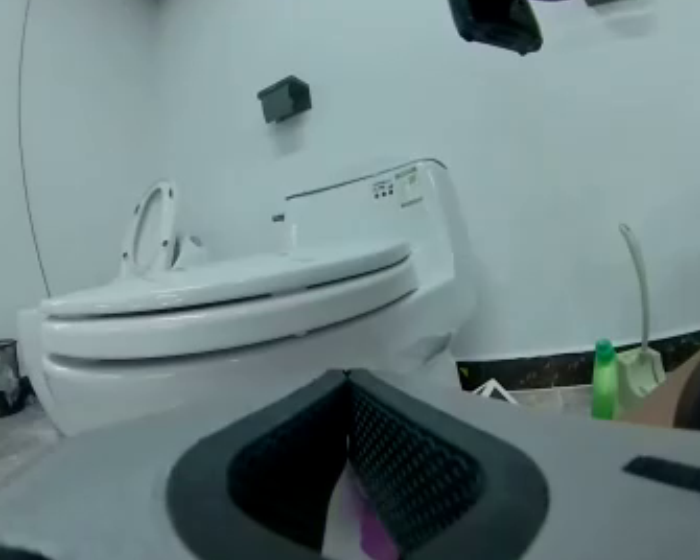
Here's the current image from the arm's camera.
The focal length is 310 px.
Check whether point x=494, y=251 lies at a greater depth than point x=389, y=462.
a) Yes
b) No
Answer: a) Yes
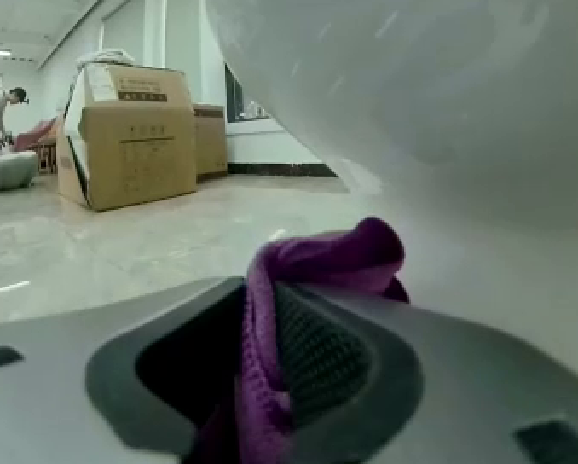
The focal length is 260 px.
Check whether point x=297, y=154 lies at a greater depth than point x=217, y=256.
a) No
b) Yes
Answer: b) Yes
